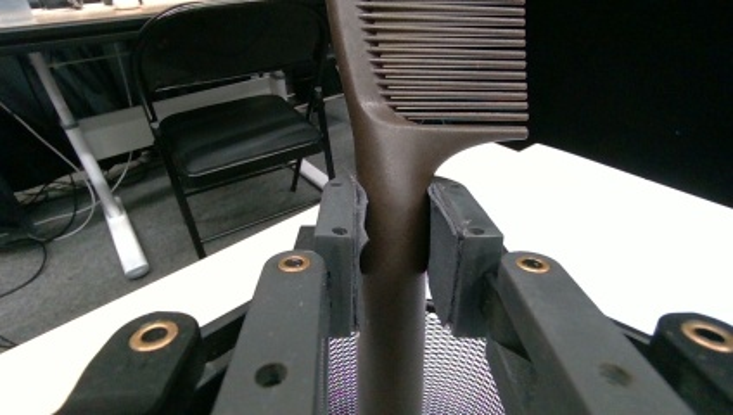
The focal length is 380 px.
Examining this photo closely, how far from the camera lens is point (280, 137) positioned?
1008 mm

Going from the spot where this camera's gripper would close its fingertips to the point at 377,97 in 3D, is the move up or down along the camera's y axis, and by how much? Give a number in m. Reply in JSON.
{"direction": "up", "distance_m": 0.032}

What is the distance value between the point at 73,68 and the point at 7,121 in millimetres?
282

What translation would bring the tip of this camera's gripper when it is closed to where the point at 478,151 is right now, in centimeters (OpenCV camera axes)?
(13.6, -7.6, 38.0)

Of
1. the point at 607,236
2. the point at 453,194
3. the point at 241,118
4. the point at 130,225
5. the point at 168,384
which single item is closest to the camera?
the point at 168,384

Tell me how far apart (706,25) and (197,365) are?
3.394 feet

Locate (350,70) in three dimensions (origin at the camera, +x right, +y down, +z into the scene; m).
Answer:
(-0.005, -0.037, 0.101)

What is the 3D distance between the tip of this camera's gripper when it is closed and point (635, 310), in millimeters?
247

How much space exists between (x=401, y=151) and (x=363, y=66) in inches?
1.00

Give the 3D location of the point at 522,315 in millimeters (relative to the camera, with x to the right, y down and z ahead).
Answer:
(27, 18, 64)

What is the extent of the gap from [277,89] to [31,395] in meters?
1.37

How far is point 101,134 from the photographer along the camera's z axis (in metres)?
1.24

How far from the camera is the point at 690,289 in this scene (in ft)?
0.92

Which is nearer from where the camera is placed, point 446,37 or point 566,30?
point 446,37

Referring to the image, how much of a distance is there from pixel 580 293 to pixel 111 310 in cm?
33.7

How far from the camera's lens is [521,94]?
101 mm

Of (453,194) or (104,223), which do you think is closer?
(453,194)

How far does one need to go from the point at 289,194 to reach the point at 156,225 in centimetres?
49.8

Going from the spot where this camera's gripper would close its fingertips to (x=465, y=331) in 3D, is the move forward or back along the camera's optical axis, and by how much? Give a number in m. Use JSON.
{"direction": "back", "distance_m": 0.026}

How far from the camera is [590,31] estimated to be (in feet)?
2.93

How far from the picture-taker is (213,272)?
327mm

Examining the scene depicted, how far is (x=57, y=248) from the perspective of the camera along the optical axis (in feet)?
4.20

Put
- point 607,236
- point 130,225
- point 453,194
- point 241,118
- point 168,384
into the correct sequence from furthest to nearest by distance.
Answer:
1. point 130,225
2. point 241,118
3. point 607,236
4. point 453,194
5. point 168,384

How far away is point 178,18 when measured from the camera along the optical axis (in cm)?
69.4

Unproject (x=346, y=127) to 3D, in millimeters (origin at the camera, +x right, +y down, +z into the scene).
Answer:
(-111, -446, 2077)

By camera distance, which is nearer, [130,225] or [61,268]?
[61,268]

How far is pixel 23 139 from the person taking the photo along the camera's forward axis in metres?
1.34
